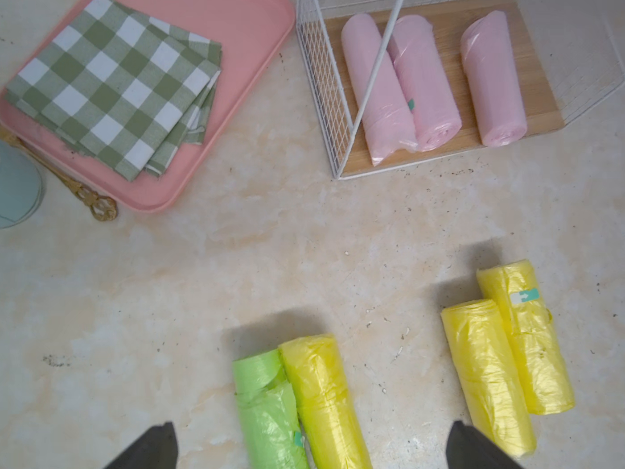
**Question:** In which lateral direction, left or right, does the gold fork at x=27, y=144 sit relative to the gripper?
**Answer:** left

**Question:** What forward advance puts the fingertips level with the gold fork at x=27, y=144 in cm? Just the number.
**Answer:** 27.2

